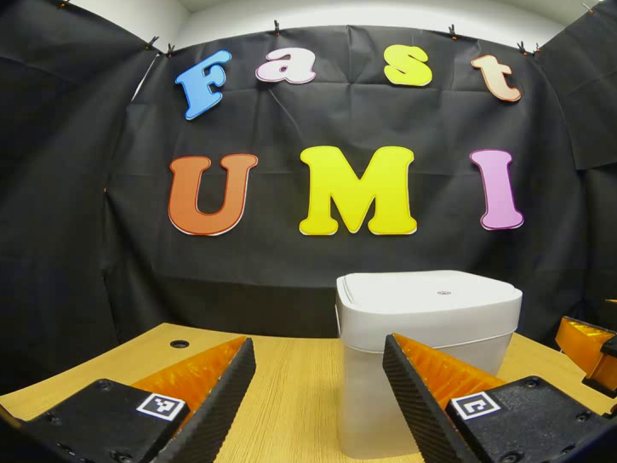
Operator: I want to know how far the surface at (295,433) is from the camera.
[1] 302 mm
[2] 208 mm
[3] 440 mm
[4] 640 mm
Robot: 1
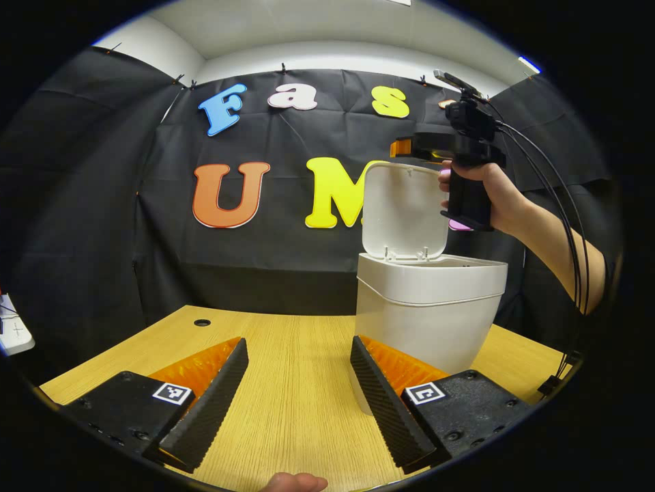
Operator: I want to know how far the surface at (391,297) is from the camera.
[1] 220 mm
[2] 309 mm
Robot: 1
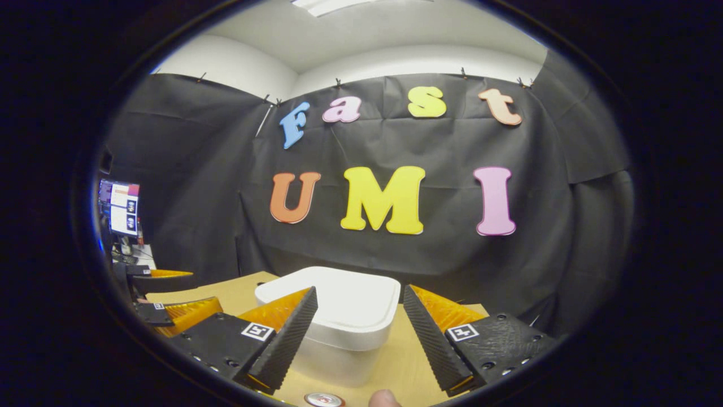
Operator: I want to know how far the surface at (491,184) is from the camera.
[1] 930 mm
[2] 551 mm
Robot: 2
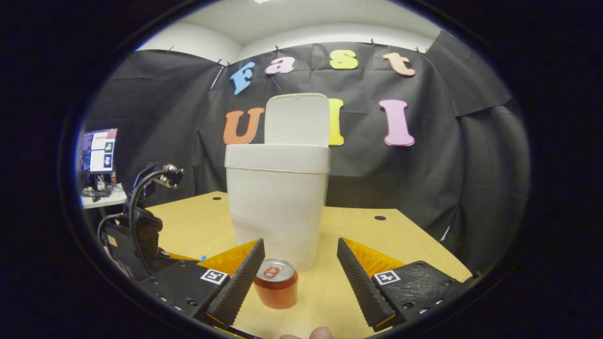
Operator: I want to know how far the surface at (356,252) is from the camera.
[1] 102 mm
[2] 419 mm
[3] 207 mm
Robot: 1
